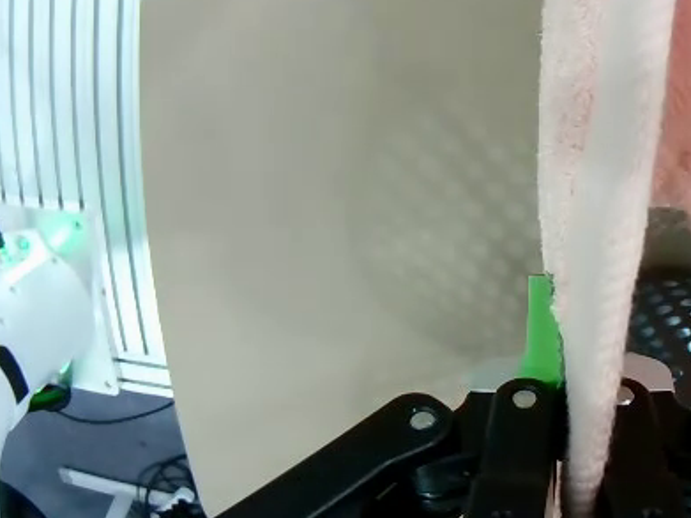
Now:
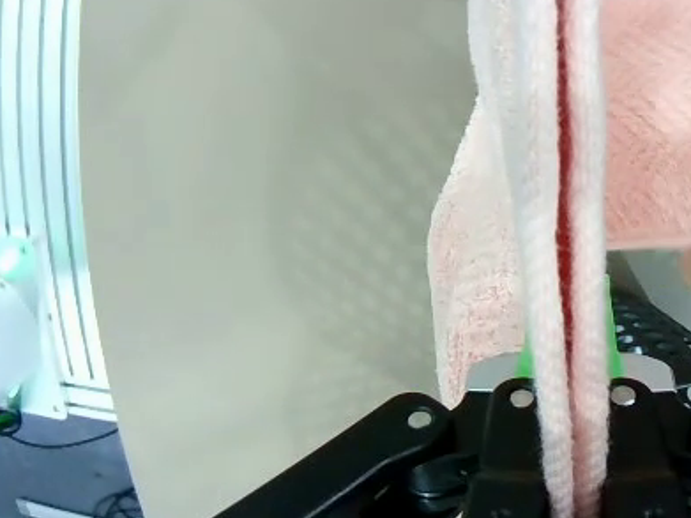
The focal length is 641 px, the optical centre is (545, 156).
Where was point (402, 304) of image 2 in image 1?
[471, 284]
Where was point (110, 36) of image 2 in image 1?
[173, 11]
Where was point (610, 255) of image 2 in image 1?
[682, 237]
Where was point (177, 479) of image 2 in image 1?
[234, 457]
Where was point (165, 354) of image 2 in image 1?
[226, 332]
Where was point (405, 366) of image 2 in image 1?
[472, 346]
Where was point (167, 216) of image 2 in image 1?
[231, 194]
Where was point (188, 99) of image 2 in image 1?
[255, 75]
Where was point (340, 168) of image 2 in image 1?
[412, 146]
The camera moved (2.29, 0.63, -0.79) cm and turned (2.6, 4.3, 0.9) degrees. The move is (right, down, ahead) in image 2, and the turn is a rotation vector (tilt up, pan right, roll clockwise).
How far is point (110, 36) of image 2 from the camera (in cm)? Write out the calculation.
Same point in image 1: (173, 11)
Lens distortion: too large to triangulate
Depth ≈ 41.3 cm
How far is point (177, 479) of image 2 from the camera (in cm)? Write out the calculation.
Same point in image 1: (234, 457)
Lens distortion: too large to triangulate
Depth ≈ 50.8 cm
